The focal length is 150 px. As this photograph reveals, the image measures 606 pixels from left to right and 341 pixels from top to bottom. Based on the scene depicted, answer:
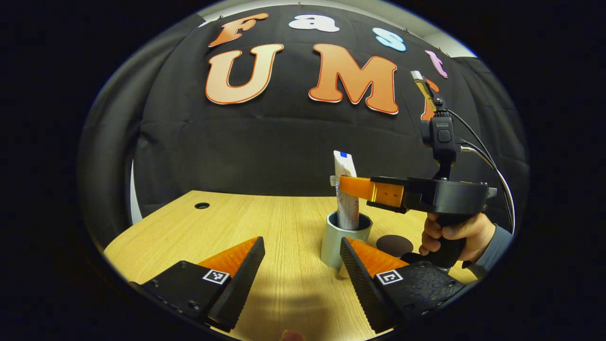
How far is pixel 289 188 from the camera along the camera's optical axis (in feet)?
2.034

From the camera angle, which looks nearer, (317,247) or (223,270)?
(223,270)

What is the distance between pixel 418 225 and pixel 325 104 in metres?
0.593

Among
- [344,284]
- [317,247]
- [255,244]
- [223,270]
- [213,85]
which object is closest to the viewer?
[223,270]

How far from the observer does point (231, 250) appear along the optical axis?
10.7cm

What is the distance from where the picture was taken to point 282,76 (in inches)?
17.60

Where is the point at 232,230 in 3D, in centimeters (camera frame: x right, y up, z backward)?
(-18.4, -17.2, -34.3)

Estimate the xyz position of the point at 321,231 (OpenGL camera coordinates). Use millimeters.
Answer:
(53, -178, -376)

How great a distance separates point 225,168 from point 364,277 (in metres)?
0.616

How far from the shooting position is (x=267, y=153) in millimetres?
557

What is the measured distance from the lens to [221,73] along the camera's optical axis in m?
0.409

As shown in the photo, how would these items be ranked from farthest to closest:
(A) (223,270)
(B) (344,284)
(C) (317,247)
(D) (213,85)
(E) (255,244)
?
(D) (213,85), (C) (317,247), (B) (344,284), (E) (255,244), (A) (223,270)

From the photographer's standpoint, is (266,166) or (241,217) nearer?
(241,217)

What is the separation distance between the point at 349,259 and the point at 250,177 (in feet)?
1.791

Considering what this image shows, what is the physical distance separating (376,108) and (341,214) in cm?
53.6

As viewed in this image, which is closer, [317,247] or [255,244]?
[255,244]

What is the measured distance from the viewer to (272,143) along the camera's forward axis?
0.545 m

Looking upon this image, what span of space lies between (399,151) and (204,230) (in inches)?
32.37

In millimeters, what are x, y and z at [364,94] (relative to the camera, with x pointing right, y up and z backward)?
(251, 362, -494)

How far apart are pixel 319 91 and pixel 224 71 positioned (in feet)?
1.298

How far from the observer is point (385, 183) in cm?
16.9

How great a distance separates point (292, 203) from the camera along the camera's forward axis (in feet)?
1.840

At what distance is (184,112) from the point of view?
0.450 metres
